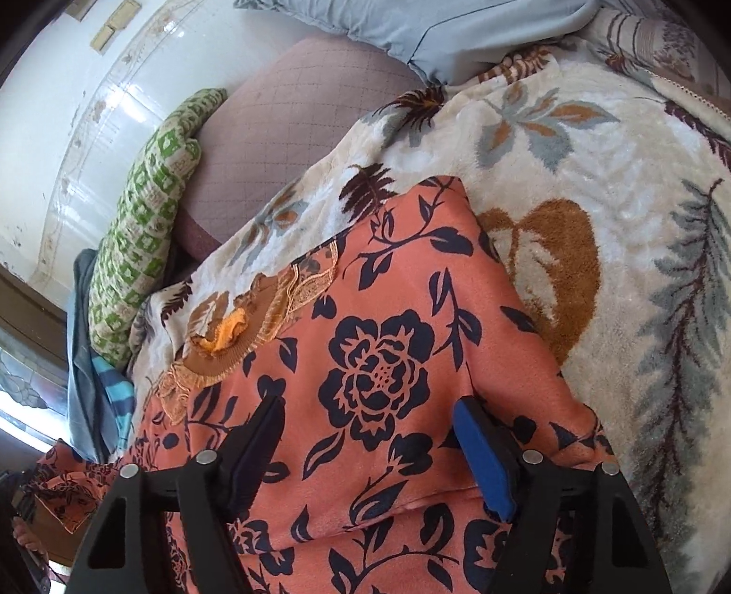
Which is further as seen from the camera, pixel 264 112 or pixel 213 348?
pixel 264 112

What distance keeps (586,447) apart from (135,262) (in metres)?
0.605

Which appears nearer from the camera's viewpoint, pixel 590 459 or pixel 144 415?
pixel 590 459

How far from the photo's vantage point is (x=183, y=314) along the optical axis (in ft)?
1.336

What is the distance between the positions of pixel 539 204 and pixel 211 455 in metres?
0.216

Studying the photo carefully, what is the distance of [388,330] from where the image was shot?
16.4cm

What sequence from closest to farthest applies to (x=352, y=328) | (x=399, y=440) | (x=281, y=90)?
1. (x=399, y=440)
2. (x=352, y=328)
3. (x=281, y=90)

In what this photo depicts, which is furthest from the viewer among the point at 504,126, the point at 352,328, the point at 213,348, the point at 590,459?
the point at 213,348

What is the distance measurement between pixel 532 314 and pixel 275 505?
0.182 metres

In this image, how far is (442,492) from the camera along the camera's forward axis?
3.81 inches

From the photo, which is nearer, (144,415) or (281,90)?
(144,415)

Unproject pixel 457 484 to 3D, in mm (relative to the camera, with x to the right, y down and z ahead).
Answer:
(38, 76, 96)

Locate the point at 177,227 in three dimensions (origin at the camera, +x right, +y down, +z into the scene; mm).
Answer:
(-355, -139, 457)

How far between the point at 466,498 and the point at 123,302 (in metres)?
0.611

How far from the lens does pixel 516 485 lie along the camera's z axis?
0.060 metres

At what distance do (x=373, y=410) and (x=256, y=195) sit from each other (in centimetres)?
42.0

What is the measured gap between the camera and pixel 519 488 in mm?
60

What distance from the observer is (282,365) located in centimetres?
18.3

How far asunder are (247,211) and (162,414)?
34.7 cm

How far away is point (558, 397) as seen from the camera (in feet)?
0.283

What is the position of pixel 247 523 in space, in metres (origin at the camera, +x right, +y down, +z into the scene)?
(-0.075, 0.140, 0.129)

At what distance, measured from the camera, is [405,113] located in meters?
0.273

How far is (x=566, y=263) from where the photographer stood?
0.442ft
